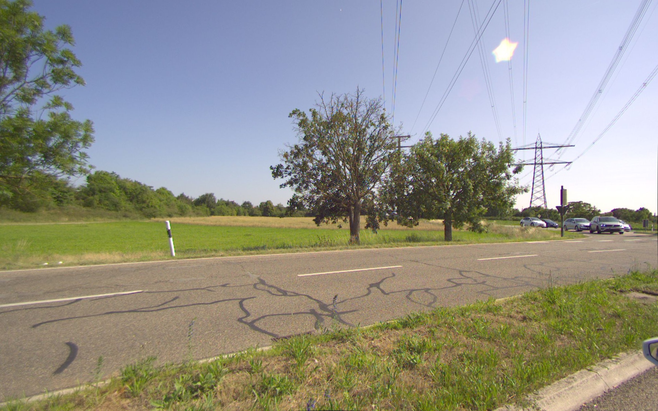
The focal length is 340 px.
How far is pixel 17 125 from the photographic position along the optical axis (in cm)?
856

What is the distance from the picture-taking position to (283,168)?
1644 centimetres

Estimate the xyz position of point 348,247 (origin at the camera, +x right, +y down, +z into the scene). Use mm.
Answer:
(606, 1340, 11937)

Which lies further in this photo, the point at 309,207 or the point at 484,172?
the point at 484,172

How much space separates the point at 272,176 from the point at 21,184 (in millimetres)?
9038

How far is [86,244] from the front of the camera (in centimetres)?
1789

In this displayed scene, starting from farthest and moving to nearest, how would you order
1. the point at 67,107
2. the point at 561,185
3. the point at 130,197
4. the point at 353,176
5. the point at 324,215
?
the point at 130,197
the point at 561,185
the point at 324,215
the point at 353,176
the point at 67,107

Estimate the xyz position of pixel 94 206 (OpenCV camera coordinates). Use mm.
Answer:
(-43971, -233, 62535)

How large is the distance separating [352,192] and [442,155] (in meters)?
5.93

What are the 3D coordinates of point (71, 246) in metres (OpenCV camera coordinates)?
(-13.11, 1.84, 16.99)

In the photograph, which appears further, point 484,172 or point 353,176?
point 484,172

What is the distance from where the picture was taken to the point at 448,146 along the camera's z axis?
17.5m

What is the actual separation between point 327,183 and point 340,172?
0.82m

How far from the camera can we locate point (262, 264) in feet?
27.4

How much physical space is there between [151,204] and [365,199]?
6726 centimetres

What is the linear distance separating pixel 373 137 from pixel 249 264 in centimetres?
818

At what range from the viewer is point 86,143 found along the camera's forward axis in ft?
35.4

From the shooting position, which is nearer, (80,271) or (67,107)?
(80,271)

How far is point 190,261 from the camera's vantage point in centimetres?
855

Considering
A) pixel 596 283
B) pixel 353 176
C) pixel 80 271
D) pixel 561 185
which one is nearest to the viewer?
pixel 596 283

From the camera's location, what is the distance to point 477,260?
9.48m

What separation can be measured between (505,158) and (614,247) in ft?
20.5

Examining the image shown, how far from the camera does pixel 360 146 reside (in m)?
15.4
